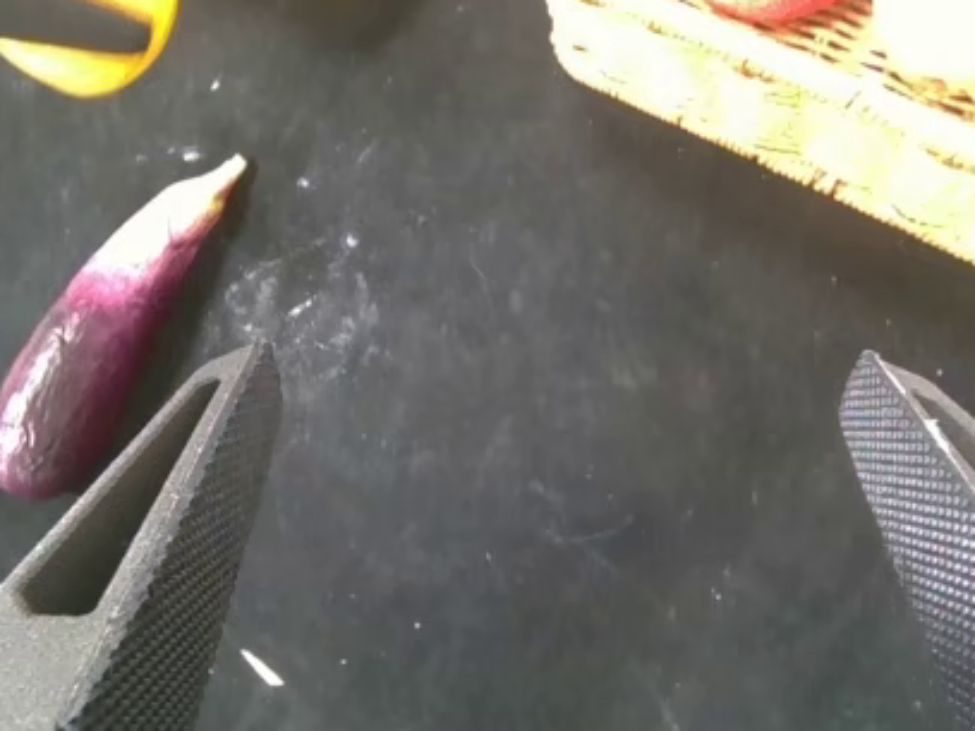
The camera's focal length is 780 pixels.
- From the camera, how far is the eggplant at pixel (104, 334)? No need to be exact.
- approximately 33 centimetres
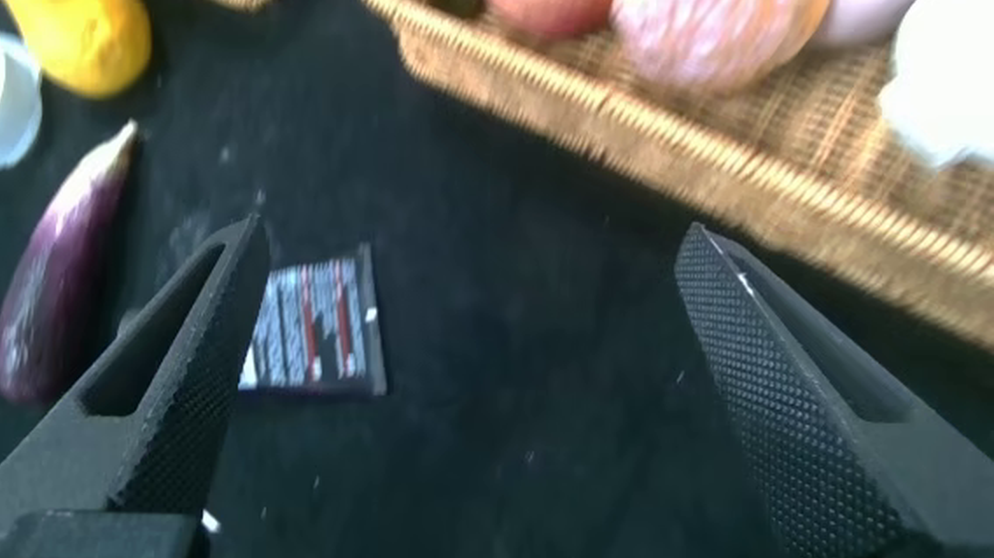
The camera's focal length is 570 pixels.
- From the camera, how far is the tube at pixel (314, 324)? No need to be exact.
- approximately 29 centimetres
